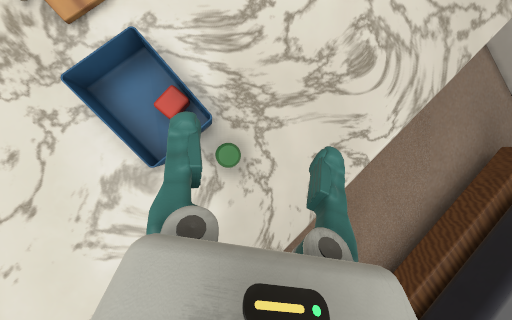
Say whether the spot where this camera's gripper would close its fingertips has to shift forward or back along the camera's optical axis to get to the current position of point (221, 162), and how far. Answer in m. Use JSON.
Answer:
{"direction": "forward", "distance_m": 0.205}

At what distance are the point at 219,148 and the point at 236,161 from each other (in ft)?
0.120

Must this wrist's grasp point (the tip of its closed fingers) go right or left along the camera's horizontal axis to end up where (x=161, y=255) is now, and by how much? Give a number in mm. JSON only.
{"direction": "left", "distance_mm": 23}

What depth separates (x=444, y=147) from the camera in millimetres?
1528

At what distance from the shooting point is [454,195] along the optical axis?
1.576m

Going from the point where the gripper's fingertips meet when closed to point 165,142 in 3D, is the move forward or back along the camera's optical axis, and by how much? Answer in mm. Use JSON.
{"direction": "forward", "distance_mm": 236}

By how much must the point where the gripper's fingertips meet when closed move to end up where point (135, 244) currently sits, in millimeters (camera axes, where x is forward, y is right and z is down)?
(-80, -29, 29)

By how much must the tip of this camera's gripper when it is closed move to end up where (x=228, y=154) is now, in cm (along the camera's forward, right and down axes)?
(20.7, -4.9, 0.1)

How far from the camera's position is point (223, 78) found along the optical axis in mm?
380

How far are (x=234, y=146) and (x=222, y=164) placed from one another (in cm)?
3.7

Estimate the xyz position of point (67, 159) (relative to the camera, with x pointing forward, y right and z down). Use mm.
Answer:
(330, -323, -1)

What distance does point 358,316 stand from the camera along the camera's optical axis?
43mm

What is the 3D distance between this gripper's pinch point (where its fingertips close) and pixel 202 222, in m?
0.069

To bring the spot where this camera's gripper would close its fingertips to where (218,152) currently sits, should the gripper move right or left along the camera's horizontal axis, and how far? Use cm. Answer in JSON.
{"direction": "left", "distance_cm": 6.6}

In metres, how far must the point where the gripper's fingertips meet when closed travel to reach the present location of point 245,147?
0.275

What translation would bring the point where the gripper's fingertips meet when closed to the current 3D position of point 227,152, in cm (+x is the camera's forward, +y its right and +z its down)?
(20.6, -5.1, -0.2)

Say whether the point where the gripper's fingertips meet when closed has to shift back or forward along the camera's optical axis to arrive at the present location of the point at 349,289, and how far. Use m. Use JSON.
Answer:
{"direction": "back", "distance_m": 0.076}

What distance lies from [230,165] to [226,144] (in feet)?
0.121

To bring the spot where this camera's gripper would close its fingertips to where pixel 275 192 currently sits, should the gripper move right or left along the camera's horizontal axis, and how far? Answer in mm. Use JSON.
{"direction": "right", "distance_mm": 40}

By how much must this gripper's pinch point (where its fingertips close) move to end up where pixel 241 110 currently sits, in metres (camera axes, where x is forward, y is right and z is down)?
(0.268, -0.032, -0.090)
